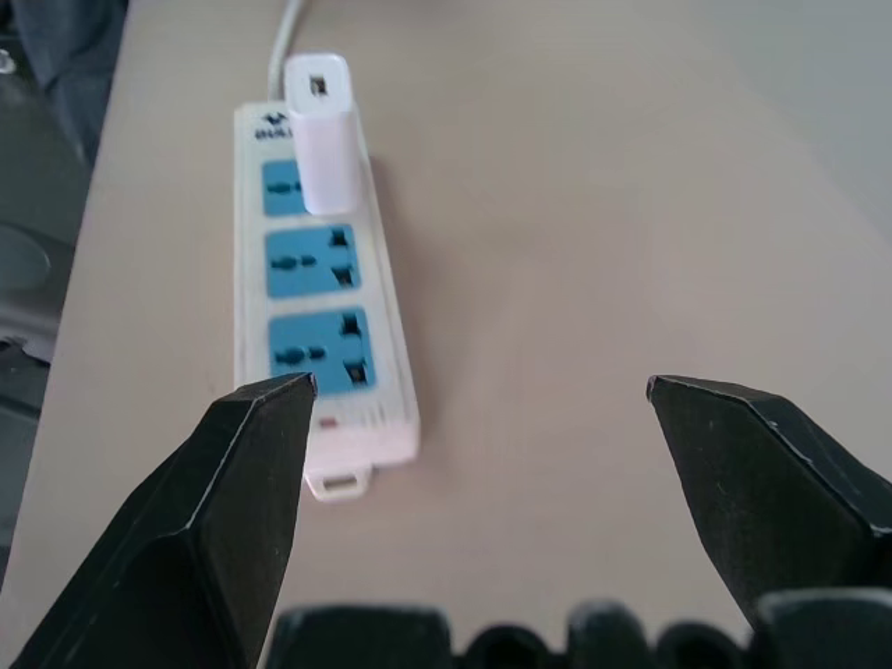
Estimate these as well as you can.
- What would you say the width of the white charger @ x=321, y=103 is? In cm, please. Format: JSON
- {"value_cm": 2.2}
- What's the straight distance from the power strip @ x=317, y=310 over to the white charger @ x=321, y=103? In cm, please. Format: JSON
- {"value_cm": 6.9}
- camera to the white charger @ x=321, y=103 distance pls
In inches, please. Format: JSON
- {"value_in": 6.9}
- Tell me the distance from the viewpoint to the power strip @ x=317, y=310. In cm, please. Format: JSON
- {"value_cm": 18.2}
